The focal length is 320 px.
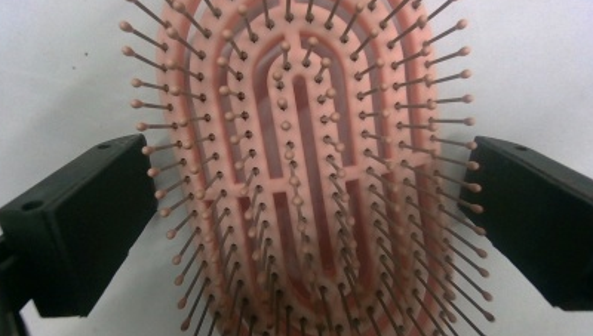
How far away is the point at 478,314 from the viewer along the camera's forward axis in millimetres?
103

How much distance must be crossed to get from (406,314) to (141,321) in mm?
79

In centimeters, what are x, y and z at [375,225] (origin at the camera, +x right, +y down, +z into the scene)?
(2.1, 1.6, 8.7)

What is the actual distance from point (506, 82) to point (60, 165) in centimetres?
13.1

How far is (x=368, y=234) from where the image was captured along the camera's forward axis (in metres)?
0.088

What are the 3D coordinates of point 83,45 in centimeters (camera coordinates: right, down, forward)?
(-5.9, -3.4, 8.7)

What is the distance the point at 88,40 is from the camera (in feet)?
0.287

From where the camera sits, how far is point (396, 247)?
0.095 metres

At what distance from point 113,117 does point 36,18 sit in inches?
1.31

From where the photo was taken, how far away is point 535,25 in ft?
0.300

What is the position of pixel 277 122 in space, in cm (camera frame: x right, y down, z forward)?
(-0.5, -1.1, 7.9)

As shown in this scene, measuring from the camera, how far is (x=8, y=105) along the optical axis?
0.291 feet

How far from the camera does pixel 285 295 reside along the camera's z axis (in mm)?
86

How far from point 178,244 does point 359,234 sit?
5.2 centimetres

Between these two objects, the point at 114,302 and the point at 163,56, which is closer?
the point at 163,56

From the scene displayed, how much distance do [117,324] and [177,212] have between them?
0.148 feet

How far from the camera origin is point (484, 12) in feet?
0.297

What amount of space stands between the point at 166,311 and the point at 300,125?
7.1cm

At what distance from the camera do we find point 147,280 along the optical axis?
96 mm
